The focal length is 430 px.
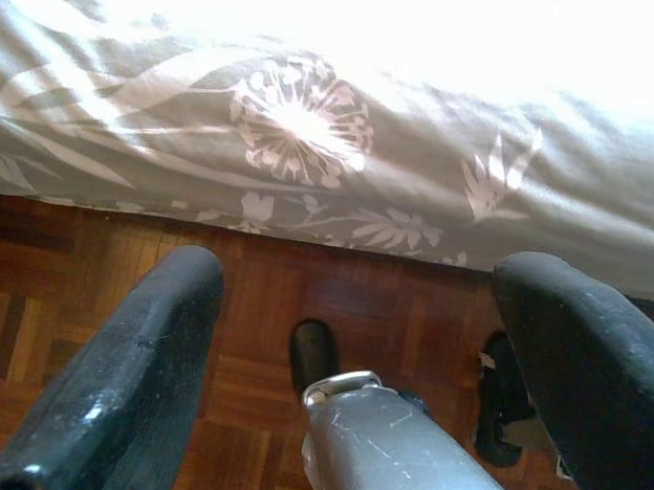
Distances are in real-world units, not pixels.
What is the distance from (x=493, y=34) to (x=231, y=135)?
170mm

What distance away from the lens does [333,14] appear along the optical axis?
0.25 meters

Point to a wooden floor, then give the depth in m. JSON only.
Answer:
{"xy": [254, 351], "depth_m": 0.664}

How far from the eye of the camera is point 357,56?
0.25 meters

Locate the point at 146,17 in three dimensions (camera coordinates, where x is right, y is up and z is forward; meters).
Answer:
(-0.107, 0.134, 0.250)

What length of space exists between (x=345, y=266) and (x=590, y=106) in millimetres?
455

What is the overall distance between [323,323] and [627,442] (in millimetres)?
618

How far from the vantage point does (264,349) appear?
66.4 centimetres

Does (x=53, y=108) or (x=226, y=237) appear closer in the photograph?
(x=53, y=108)

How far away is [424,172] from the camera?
269 millimetres

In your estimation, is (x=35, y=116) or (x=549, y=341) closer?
(x=549, y=341)

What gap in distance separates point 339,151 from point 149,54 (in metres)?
0.13

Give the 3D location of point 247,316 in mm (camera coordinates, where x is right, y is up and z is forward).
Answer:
(-125, -113, 666)

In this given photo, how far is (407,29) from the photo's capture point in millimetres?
251

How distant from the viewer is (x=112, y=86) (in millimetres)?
257

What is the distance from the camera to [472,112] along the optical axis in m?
0.25

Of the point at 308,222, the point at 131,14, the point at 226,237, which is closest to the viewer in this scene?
the point at 131,14

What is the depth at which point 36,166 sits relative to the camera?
0.30 meters
